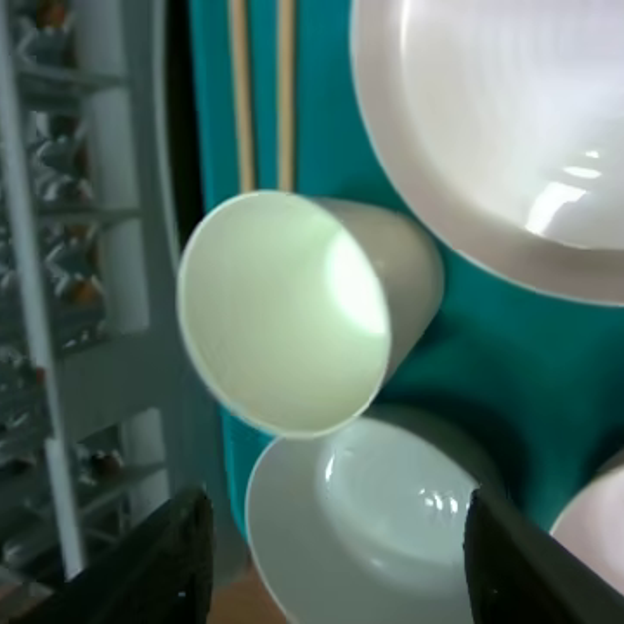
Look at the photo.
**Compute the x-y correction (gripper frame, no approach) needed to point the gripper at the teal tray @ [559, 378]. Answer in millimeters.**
right: 87 mm, then down: 45 mm

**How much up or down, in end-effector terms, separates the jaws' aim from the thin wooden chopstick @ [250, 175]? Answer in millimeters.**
up: 19 mm

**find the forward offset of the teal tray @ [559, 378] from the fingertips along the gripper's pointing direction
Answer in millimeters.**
118 mm

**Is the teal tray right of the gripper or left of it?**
right

